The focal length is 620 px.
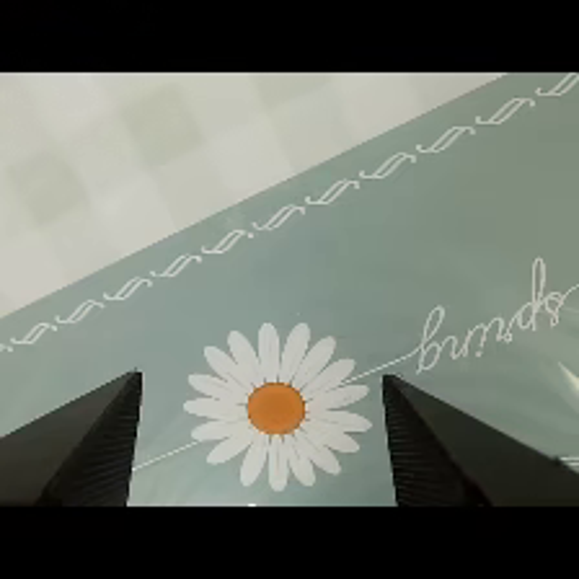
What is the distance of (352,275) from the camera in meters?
0.374

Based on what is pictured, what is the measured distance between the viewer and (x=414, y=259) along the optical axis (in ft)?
1.213

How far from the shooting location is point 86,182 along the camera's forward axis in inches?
14.26

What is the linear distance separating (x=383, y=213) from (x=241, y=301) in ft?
0.328

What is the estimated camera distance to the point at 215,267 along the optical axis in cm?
37.6

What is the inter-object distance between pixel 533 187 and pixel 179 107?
0.677ft

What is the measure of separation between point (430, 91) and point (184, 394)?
0.769ft

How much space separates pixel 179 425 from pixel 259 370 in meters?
0.066

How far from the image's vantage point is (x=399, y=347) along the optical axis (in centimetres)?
38.6

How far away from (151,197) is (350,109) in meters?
0.125

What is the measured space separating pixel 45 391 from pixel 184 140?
0.612 feet

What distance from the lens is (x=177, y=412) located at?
1.328 feet

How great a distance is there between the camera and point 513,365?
386 mm

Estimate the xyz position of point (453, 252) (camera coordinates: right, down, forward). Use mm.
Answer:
(109, -28, 367)

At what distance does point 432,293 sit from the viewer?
375mm

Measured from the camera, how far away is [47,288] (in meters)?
0.383

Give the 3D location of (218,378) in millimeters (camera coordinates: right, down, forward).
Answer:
(-33, 51, 397)

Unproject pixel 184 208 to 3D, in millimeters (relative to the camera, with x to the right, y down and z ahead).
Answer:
(-50, -54, 365)

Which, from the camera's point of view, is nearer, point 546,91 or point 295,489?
point 546,91
